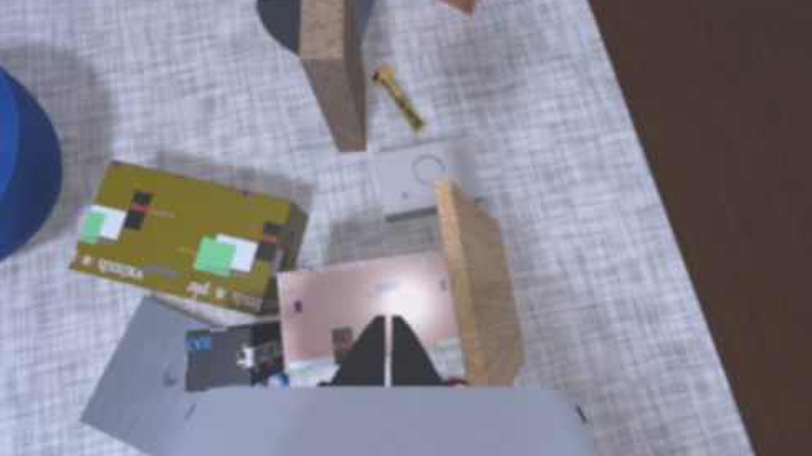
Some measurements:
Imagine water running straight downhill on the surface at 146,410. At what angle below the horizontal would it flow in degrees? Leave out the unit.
0

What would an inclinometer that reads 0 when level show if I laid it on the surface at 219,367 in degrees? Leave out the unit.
0

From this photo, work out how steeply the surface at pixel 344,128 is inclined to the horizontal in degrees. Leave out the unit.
90

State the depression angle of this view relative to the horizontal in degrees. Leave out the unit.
80

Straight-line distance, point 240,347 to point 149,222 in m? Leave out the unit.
0.109

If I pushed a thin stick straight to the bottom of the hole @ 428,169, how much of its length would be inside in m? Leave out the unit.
0.007

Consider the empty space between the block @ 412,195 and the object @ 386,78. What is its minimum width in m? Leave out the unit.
0.018

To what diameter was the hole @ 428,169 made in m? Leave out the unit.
0.021

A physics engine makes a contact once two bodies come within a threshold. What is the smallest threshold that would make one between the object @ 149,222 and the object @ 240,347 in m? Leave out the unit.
0.004

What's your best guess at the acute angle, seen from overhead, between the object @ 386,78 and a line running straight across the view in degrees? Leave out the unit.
58

